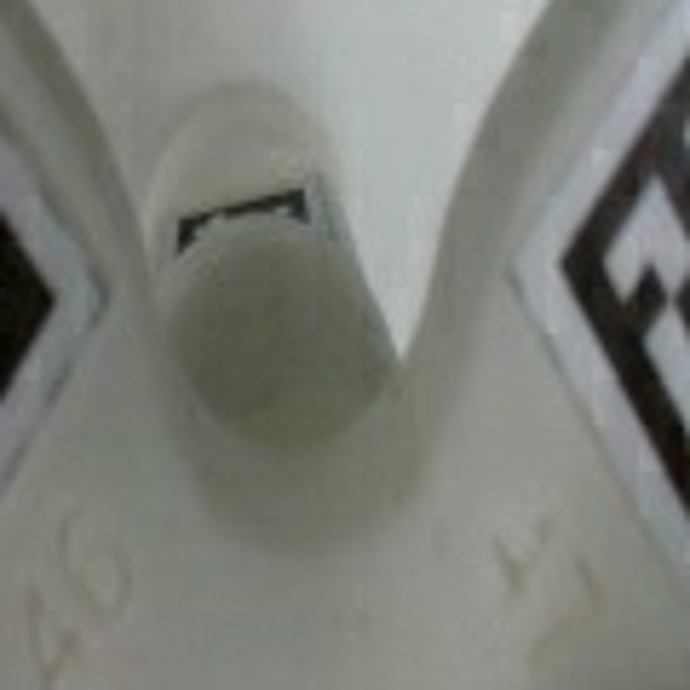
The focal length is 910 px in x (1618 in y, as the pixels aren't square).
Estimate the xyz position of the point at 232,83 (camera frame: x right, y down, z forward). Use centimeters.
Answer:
(-2.1, -2.8, 17.3)

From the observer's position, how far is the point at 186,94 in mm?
172

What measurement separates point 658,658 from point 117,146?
4.93 inches

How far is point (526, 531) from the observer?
6.9 cm

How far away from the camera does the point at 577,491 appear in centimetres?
6.8

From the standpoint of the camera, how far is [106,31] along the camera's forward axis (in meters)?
0.168

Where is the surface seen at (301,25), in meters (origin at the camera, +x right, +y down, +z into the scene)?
(-0.008, -0.034, 0.173)

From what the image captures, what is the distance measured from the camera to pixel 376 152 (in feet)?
0.587

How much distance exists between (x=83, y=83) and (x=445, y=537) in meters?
0.121

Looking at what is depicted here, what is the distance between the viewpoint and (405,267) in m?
0.184

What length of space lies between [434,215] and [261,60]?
0.038m

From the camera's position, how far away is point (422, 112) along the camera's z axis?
179 mm

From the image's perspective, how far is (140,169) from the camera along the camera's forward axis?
0.569ft

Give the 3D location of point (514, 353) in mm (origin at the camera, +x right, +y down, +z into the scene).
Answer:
(12, 0, 65)

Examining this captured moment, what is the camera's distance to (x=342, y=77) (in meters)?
0.176

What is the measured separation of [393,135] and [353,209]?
11mm
